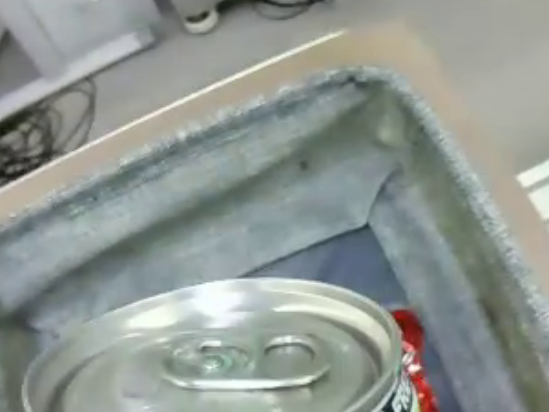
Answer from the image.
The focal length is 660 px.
The distance from the camera to the point at <418, 194> is 0.33 m.
The estimated depth of the point at <155, 73> from the camera is 1.50 m.
The camera is separated from the point at <177, 73> by 1.49 m.
Of the two, the point at <507, 92> and the point at <531, 287>, the one nearest the camera is the point at <531, 287>.
